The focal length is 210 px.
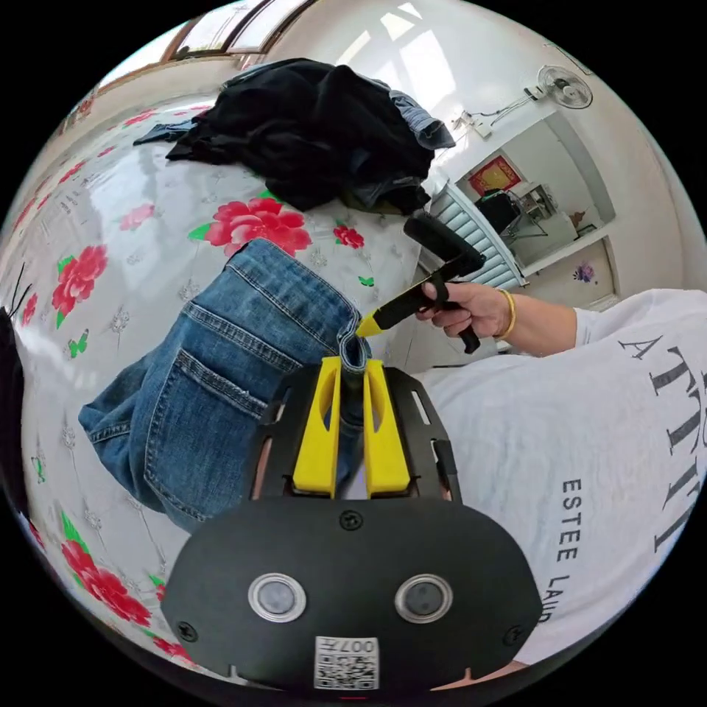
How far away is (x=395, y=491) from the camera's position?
0.06 m

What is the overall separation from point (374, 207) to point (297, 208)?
0.934ft

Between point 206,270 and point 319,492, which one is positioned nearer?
point 319,492

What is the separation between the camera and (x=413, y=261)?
1.987 ft

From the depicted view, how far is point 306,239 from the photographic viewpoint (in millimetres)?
417

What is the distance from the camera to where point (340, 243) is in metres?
0.46

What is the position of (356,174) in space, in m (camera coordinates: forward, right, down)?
(0.433, 0.000, -0.502)

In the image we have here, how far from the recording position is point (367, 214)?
1.864 feet

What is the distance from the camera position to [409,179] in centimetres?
53.8

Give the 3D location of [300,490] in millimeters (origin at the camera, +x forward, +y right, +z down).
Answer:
(60, -19, 44)

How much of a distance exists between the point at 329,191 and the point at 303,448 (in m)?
0.61

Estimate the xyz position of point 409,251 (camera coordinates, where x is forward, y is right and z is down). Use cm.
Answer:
(61.4, 17.6, -35.0)

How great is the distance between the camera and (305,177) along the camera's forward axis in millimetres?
390

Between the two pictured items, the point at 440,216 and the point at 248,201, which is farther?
the point at 440,216

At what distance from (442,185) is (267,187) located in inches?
74.31

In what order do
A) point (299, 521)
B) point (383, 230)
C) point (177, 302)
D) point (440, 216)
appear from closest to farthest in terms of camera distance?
point (299, 521) → point (177, 302) → point (383, 230) → point (440, 216)

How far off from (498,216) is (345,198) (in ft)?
12.20

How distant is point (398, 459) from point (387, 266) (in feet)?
1.78

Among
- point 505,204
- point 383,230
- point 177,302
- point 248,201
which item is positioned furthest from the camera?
point 505,204

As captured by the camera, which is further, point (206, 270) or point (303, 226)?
point (303, 226)

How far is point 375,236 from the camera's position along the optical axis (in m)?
0.55

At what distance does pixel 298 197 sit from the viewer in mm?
422
